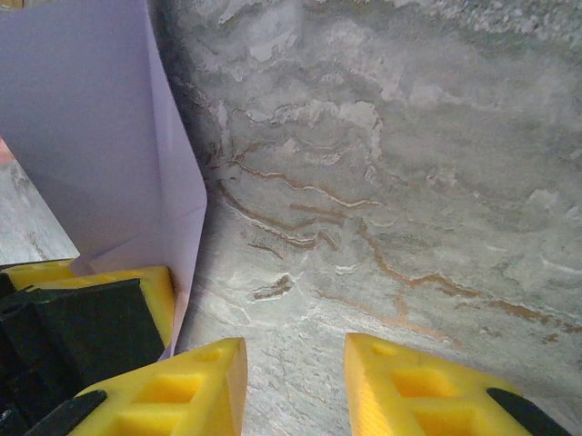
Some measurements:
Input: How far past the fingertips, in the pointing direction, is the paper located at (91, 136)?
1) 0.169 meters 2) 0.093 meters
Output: 2
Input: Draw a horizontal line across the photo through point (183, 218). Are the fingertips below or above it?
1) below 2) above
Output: 1
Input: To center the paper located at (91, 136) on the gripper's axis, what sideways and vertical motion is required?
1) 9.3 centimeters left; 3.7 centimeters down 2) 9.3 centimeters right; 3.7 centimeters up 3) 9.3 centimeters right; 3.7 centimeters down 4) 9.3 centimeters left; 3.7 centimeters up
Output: 4
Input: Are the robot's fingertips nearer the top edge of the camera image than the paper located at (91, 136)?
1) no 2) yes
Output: 1
